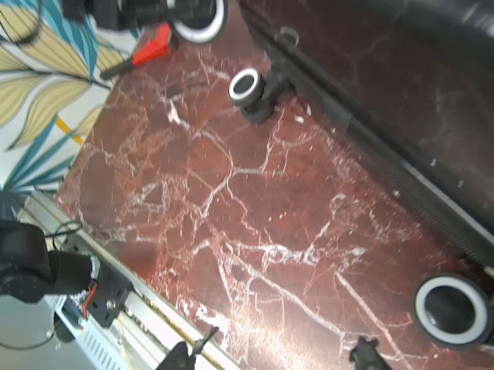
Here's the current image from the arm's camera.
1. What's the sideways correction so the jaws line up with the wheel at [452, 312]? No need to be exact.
Right by 14 centimetres
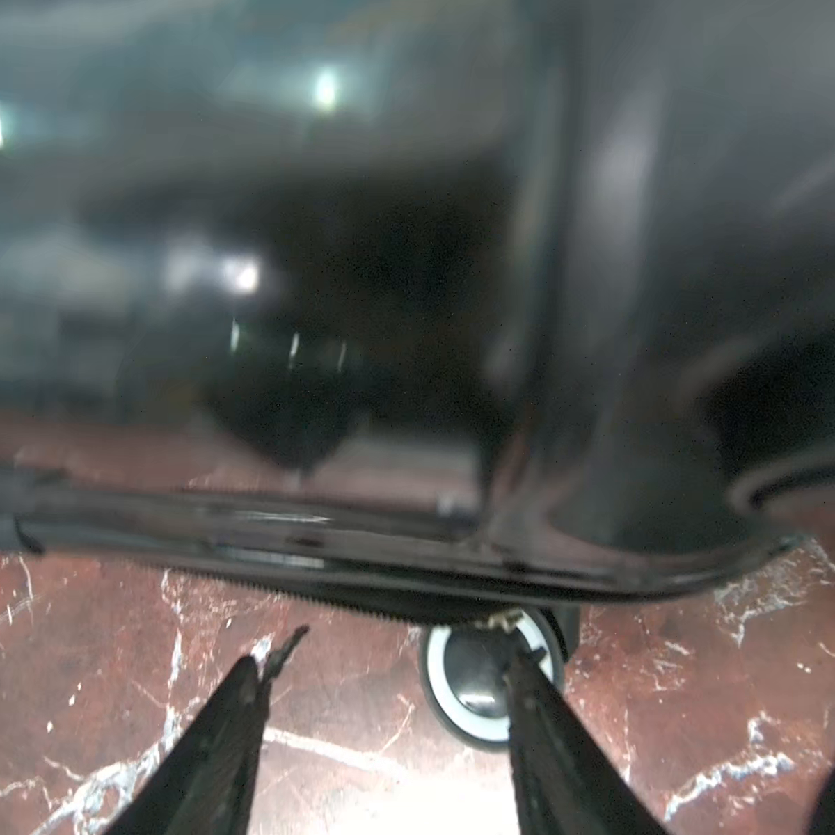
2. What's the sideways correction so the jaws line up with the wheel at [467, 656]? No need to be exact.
Right by 4 centimetres
